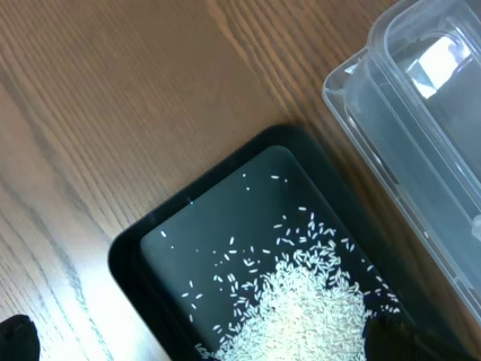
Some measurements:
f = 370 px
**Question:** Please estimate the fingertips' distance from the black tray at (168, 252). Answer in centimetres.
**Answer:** Straight-line range from the fingertips to the black tray: 23.1 centimetres.

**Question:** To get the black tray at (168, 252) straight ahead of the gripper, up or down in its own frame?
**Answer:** For pointing at the black tray at (168, 252), the required vertical shift in the gripper's own frame is down.

